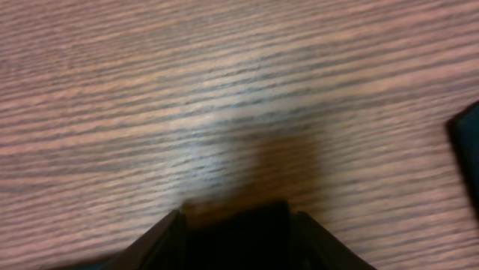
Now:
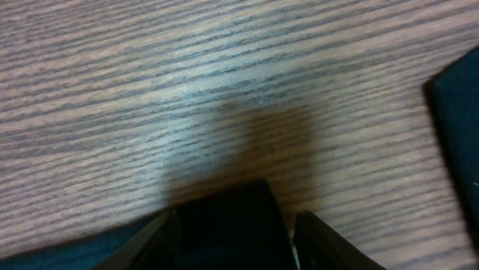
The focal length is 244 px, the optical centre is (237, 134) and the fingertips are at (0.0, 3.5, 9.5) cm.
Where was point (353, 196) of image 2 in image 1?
[376, 232]
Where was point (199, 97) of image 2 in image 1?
[225, 126]
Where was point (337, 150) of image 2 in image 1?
[359, 184]
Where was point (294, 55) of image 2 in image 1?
[318, 90]
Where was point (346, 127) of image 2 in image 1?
[368, 161]
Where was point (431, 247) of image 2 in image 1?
out of view
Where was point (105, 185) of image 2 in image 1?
[128, 207]
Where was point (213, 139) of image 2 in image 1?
[237, 168]
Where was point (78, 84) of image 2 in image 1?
[112, 108]
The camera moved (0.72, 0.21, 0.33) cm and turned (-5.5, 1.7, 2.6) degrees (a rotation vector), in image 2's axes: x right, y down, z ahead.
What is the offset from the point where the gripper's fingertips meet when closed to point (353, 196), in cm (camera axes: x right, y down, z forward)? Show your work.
In image 1: (376, 232)
Lens distortion: small
With the camera's turn undone = (376, 232) rotated by (5.5, -1.7, -2.6) degrees = (366, 199)
Parallax in x = 366 - 353 = 13 px
Pixels from centre = 366 - 237 = 129 px
Depth = (focal length * move right - pixels from centre * move ahead) / parallax = (244 * 0.72 - 129 * 0.33) / 13 = (175.68 - 42.57) / 13 = 133.11 / 13 = 10.2 cm
Right of the camera = (x - centre x) * depth / focal length = (353 - 237) * 10.2 / 244 = 4.8 cm
Down from the camera = (y - centre y) * depth / focal length = (196 - 134) * 10.2 / 244 = 2.6 cm
From the fingertips = (right, down, depth) - fingertips = (4.8, 2.6, 10.2) - (0.0, 3.5, 9.5) = (4.8, -0.9, 0.7) cm
Between the fingers? maybe
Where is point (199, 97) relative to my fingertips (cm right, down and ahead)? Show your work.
In image 1: (225, 126)
Lens distortion: small
With the camera's turn undone = (225, 126) rotated by (5.5, -1.7, -2.6) degrees = (217, 103)
Parallax in x = 217 - 199 = 18 px
Pixels from centre = 217 - 237 = -20 px
Depth = (focal length * move right - pixels from centre * move ahead) / parallax = (244 * 0.72 - (-20) * 0.33) / 18 = (175.68 - (-6.6)) / 18 = 182.28 / 18 = 10.1 cm
Right of the camera = (x - centre x) * depth / focal length = (199 - 237) * 10.1 / 244 = -1.6 cm
Down from the camera = (y - centre y) * depth / focal length = (97 - 134) * 10.1 / 244 = -1.5 cm
From the fingertips = (right, down, depth) - fingertips = (-1.6, -1.5, 10.1) - (0.0, 3.5, 9.5) = (-1.6, -5.0, 0.6) cm
Between the fingers? no
